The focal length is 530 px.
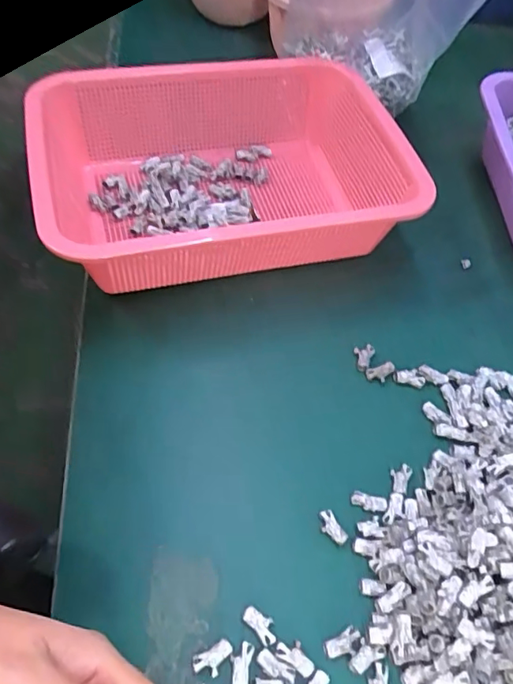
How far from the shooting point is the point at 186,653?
29.6 centimetres

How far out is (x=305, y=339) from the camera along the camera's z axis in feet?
1.415

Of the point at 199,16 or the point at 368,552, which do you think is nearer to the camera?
the point at 368,552

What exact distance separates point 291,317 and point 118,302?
0.141m

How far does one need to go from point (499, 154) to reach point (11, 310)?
114.5 cm

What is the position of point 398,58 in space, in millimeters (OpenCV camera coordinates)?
(147, -293, 549)

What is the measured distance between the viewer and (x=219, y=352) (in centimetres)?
43.1

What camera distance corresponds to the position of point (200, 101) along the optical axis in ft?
1.586

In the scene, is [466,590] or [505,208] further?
[505,208]

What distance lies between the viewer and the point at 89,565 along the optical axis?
32.4 centimetres

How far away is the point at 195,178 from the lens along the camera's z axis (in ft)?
1.611

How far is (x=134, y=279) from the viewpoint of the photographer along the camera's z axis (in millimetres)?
396

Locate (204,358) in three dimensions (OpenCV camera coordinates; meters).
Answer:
(-0.042, 0.014, 0.430)

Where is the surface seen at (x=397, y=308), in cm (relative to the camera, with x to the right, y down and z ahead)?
(11.9, -2.8, 44.7)

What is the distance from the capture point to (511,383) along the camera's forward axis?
1.343ft

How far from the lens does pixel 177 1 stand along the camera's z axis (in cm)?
55.0

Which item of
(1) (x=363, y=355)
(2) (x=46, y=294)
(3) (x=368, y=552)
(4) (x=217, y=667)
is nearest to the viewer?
(4) (x=217, y=667)

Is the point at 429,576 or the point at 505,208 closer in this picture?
the point at 429,576

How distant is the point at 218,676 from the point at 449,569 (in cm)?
14.4

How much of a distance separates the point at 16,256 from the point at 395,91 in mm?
1015

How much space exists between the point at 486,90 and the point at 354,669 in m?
0.501

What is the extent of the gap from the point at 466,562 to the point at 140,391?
24.9 cm

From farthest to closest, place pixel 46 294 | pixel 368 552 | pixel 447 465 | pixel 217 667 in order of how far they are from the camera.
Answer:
pixel 46 294 > pixel 447 465 > pixel 368 552 > pixel 217 667
